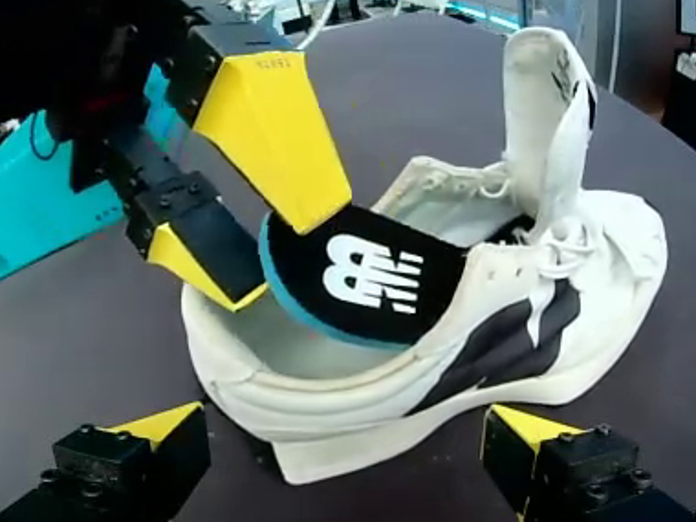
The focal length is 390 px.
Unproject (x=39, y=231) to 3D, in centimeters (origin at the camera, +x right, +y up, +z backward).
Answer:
(-39.3, 3.8, -37.8)

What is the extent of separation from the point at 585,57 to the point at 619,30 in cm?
29.2

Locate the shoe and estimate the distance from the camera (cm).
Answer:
(500, 293), 13.4 cm

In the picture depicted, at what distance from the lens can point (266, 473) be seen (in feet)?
0.626

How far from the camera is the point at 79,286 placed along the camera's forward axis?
0.341m

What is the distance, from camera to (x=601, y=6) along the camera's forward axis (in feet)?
4.015

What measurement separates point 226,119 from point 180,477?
0.086 metres

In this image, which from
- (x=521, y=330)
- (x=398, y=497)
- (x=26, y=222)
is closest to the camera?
(x=521, y=330)

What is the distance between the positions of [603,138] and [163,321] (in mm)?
477

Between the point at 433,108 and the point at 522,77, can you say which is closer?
the point at 522,77

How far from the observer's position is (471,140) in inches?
15.01

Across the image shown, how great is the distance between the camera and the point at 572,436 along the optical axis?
6.9 centimetres

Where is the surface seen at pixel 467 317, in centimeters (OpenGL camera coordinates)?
(4.2, -2.0, -13.0)

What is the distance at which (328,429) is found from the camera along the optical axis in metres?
0.145

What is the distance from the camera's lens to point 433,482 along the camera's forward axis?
0.567 feet

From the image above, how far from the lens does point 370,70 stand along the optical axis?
0.583 meters

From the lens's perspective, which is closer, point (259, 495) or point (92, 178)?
point (92, 178)

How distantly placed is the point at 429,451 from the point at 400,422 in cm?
3.1
